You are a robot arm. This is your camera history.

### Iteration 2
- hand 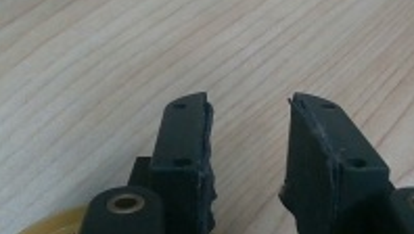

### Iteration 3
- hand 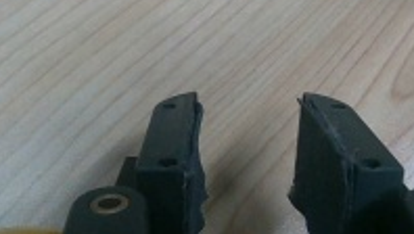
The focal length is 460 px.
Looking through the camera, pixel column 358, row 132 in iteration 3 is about 8.1 cm away.
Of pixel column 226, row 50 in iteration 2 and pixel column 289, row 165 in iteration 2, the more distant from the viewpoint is pixel column 226, row 50 in iteration 2.

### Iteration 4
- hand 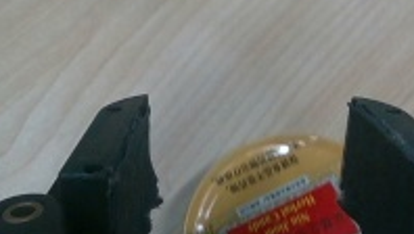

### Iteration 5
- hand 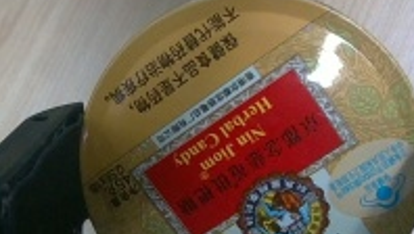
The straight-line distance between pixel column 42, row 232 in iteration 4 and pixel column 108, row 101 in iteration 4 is 12.1 cm.

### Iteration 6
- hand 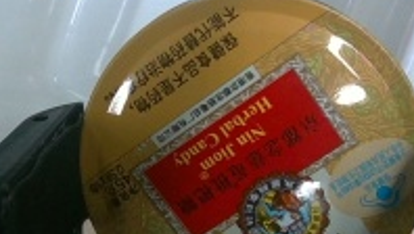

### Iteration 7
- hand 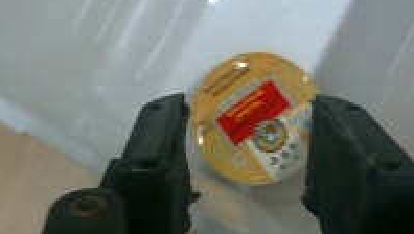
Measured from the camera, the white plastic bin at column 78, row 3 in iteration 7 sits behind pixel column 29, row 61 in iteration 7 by 3.3 cm.
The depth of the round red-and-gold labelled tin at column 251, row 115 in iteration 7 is 22.9 cm.
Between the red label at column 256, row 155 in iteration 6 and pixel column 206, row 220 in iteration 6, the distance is 1.6 cm.
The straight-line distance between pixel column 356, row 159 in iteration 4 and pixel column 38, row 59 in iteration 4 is 14.5 cm.
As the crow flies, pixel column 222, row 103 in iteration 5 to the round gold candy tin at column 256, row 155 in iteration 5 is 1.2 cm.
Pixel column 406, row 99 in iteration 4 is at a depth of 17.5 cm.
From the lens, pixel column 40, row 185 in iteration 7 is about 27.8 cm away.
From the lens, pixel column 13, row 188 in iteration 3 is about 11.4 cm away.
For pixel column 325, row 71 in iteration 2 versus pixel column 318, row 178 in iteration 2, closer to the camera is pixel column 318, row 178 in iteration 2.
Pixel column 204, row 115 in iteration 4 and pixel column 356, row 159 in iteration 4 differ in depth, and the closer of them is pixel column 356, row 159 in iteration 4.
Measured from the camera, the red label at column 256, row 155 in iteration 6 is 8.7 cm away.
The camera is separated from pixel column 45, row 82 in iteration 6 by 26.9 cm.
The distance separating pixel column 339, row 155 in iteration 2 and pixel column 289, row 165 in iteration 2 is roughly 2.6 cm.
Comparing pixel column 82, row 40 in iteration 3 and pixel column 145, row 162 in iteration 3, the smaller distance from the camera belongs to pixel column 145, row 162 in iteration 3.
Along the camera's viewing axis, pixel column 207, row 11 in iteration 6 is 8.4 cm out.
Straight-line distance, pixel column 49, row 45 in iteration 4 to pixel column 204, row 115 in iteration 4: 7.6 cm.
